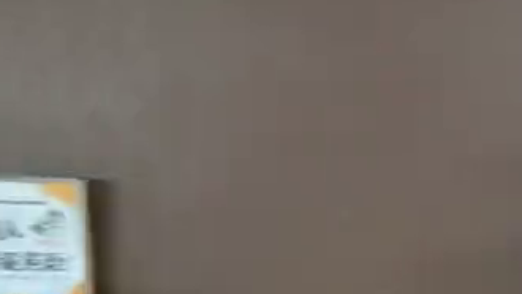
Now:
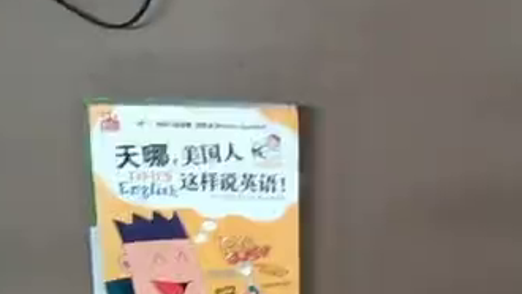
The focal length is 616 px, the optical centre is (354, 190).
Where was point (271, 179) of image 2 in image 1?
[55, 258]
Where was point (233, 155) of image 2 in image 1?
[13, 233]
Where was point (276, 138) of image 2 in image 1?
[59, 214]
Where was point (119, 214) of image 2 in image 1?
out of view
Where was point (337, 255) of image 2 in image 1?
out of view
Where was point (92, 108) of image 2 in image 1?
out of view
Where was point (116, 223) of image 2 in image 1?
out of view
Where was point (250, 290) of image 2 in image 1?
out of view
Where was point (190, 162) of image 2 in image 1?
out of view
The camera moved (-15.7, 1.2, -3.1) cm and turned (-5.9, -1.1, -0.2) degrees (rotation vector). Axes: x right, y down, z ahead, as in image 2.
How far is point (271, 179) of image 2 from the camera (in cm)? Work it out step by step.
Match in image 1: (55, 258)
Lens distortion: small
Corrected for the turn = (55, 258) rotated by (5.9, 1.1, 0.2) degrees = (71, 193)
Shift in x = 71 - 271 = -200 px
Pixels from centre = 71 - 354 = -283 px
Depth = (focal length * move right - pixels from centre * move ahead) / shift = (616 * (-15.7) - (-283) * (-3.1)) / (-200) = (-9671.2 - 877.3) / (-200) = -10548.5 / (-200) = 52.7 cm
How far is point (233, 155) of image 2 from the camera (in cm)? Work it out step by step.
Match in image 1: (13, 233)
Lens distortion: small
Corrected for the turn = (13, 233) rotated by (5.9, 1.1, 0.2) degrees = (29, 168)
Shift in x = 29 - 233 = -204 px
Pixels from centre = 29 - 354 = -325 px
Depth = (focal length * move right - pixels from centre * move ahead) / shift = (616 * (-15.7) - (-325) * (-3.1)) / (-204) = (-9671.2 - 1007.5) / (-204) = -10678.7 / (-204) = 52.3 cm
